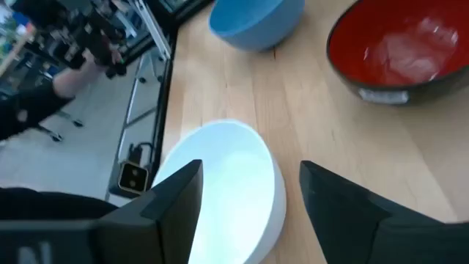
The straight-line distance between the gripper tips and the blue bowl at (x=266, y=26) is 9.8 inches.
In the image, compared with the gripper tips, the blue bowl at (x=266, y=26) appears higher.
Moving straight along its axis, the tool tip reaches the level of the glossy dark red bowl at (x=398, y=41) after 5.2 inches.
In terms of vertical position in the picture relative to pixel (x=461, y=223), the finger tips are further up.
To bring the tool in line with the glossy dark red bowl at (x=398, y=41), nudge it right.
